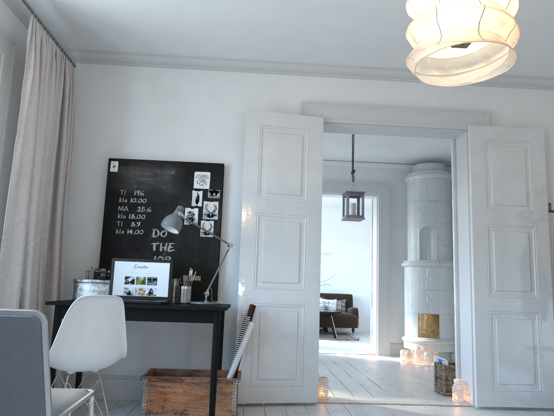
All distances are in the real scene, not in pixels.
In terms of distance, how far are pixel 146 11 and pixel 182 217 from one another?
1498 mm

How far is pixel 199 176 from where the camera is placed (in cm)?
398

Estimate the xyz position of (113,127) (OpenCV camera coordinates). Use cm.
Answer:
(-138, -75, 406)

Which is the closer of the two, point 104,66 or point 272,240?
point 272,240

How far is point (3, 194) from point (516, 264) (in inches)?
158

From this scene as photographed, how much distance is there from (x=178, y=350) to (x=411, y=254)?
13.2ft

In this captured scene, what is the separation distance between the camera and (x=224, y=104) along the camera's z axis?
414 centimetres

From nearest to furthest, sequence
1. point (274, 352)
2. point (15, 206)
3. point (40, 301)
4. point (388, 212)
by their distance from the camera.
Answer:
point (15, 206) → point (40, 301) → point (274, 352) → point (388, 212)

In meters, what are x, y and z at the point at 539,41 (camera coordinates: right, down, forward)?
(2.00, -1.33, 3.66)

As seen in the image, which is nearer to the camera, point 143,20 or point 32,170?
point 32,170

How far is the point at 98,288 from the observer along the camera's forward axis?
3.50m

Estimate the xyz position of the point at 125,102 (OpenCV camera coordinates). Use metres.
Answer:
(-1.30, -0.98, 4.10)

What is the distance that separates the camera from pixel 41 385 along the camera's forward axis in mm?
1523

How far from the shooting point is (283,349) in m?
3.75

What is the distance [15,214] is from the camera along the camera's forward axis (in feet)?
10.2

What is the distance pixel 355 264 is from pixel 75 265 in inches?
315

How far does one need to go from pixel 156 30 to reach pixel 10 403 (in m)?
2.96

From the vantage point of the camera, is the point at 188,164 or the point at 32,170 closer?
the point at 32,170

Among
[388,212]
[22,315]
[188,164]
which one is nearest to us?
[22,315]

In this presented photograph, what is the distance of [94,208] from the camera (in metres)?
3.95

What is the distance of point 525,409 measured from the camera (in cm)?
386

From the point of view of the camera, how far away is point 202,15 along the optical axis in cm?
346

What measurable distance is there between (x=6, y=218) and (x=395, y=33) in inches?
118
